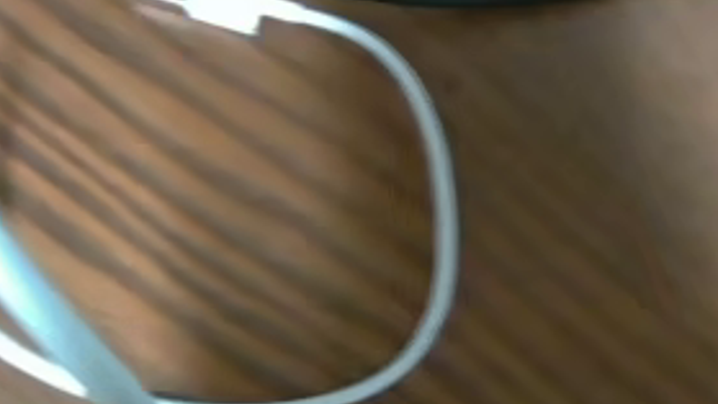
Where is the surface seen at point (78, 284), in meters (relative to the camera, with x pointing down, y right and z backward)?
(0.016, -0.053, -0.167)

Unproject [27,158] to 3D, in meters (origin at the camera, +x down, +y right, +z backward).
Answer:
(-0.008, -0.064, -0.174)

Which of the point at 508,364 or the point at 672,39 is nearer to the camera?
the point at 508,364

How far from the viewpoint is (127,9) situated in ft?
0.616

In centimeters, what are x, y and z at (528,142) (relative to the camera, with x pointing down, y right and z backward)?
(-1.3, 3.8, -18.7)

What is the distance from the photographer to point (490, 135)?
0.187 meters

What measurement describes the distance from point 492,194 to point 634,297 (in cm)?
3.9

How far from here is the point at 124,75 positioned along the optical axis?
182 mm

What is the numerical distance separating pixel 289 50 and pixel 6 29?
5.6cm

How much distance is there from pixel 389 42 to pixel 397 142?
0.080 feet

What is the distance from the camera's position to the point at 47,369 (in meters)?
0.160

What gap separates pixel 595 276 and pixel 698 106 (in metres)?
0.053

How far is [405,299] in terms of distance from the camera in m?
0.172

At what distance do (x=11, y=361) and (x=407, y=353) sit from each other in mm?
73

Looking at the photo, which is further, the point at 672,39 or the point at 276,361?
the point at 672,39

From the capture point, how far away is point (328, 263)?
0.567 ft

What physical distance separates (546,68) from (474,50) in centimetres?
1.7

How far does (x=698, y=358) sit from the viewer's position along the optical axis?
17.3 centimetres

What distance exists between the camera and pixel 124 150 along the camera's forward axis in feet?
0.580

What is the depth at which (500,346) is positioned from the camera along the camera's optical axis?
0.558ft

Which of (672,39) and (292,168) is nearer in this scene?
(292,168)
